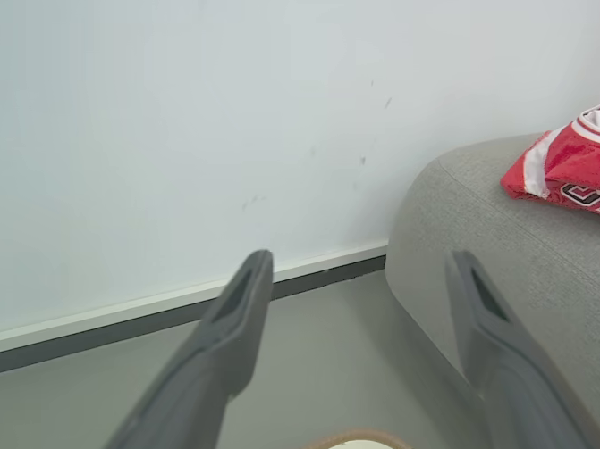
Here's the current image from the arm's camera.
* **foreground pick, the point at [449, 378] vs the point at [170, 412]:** point at [170, 412]
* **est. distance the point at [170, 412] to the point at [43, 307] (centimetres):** 64
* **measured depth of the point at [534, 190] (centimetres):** 45
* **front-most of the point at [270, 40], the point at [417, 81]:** point at [270, 40]
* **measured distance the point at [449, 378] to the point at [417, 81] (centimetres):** 46
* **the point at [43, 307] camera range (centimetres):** 62
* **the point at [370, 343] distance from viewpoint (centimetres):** 70
